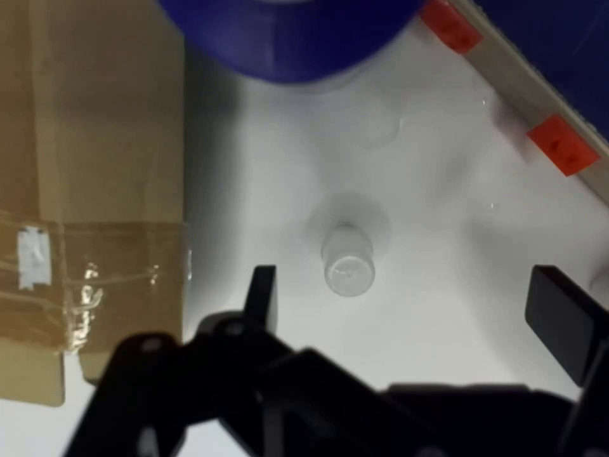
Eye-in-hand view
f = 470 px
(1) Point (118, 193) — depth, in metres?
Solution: 0.157 m.
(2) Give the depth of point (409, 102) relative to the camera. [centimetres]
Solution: 20.4 cm.
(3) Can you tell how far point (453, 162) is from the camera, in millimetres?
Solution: 210 mm.
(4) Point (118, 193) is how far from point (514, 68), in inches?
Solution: 5.9 in.
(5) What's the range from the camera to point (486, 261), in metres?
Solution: 0.221 m.
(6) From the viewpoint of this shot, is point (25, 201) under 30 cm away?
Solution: Yes.
